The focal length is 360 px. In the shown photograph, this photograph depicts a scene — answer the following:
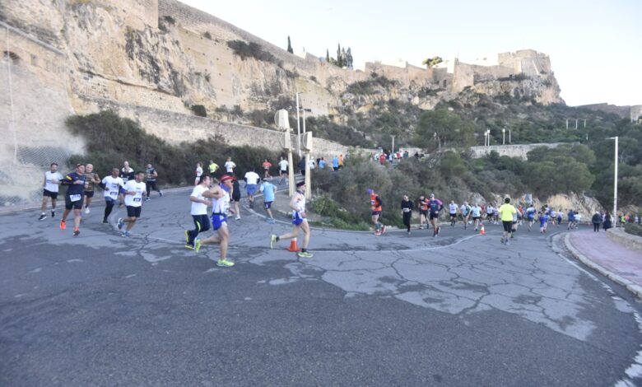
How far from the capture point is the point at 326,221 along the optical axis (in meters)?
15.1

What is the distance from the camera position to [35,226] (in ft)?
32.0

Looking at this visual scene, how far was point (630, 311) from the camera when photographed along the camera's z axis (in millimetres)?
5613

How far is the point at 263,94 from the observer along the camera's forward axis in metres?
48.2

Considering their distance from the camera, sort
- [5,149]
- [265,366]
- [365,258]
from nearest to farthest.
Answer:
[265,366]
[365,258]
[5,149]

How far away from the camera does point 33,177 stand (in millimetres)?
15312

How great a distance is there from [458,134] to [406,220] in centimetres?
2644

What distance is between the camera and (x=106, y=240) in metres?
8.38

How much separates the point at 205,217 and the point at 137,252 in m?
1.65

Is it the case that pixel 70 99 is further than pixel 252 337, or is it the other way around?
pixel 70 99

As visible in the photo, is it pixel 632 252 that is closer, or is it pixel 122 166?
pixel 632 252

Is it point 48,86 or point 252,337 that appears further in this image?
point 48,86

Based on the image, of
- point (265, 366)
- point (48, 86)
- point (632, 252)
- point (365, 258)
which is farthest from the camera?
point (48, 86)

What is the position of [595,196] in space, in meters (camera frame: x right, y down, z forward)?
(35.17, 0.37, 45.56)

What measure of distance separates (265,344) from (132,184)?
6.50 metres

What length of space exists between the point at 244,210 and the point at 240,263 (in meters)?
7.48

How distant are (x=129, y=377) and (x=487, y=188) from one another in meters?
38.8

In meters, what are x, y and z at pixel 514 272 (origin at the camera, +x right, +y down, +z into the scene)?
(4.35, 1.77, 8.02)

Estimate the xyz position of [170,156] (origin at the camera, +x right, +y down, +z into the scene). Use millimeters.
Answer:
(-10230, -2494, 24219)

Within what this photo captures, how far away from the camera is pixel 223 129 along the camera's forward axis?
29797mm

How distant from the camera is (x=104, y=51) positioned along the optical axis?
27.8 meters

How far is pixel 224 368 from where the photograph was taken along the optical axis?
3.17m

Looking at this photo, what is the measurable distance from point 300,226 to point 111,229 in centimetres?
559
